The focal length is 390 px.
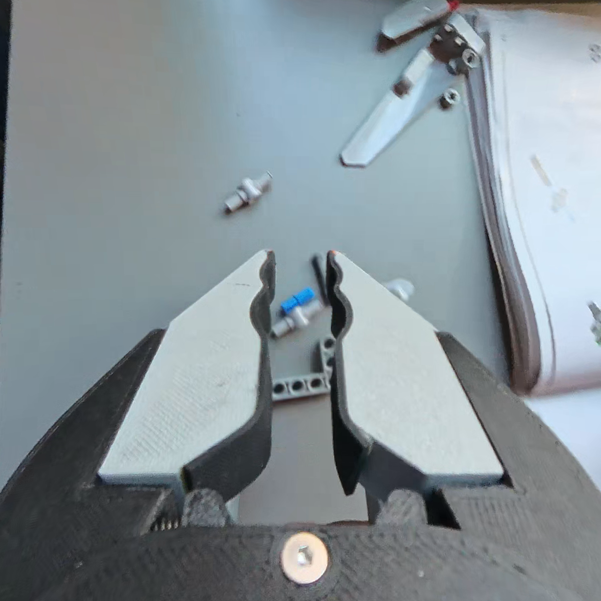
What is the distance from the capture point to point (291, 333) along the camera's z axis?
0.574 feet

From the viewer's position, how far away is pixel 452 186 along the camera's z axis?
0.19 meters

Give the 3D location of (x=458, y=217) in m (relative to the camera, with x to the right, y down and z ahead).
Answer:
(0.078, -0.041, 0.189)

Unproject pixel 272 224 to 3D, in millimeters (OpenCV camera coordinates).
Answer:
(-13, -35, 176)

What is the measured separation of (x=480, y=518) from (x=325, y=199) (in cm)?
14.6

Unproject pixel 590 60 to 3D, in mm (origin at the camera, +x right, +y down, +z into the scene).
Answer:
(150, -125, 196)

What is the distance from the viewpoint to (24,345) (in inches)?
6.30

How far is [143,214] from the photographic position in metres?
0.17

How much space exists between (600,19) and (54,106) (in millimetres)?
275

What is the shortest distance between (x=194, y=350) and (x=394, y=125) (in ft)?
0.50

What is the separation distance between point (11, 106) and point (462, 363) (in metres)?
0.20

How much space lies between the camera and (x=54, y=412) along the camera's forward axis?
160mm

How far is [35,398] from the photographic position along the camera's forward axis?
15.9cm

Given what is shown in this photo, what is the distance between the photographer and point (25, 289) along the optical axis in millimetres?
161

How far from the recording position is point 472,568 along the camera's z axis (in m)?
0.05

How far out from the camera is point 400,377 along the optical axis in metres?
0.08

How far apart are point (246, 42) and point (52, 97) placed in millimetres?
90
